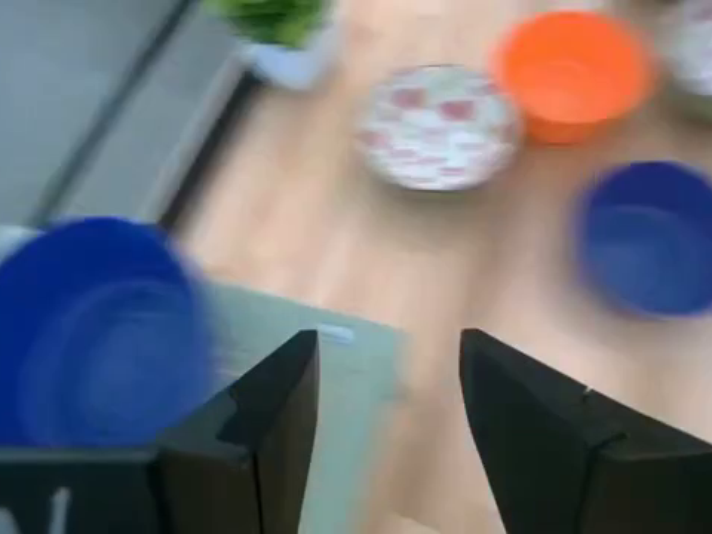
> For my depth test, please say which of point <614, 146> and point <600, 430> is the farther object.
Point <614, 146>.
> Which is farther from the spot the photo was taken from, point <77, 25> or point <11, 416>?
Point <77, 25>.
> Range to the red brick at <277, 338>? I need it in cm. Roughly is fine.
No red brick in this image.
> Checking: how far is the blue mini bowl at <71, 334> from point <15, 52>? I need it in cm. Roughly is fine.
212 cm.
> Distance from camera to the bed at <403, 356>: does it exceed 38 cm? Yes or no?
Bed not visible.
